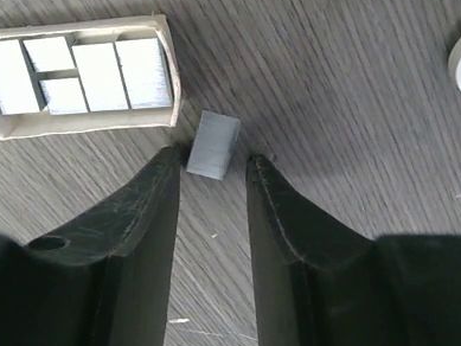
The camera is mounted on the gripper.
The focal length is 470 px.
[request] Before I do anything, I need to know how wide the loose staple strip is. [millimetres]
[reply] 13 mm
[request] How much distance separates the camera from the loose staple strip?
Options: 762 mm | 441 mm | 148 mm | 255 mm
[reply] 148 mm
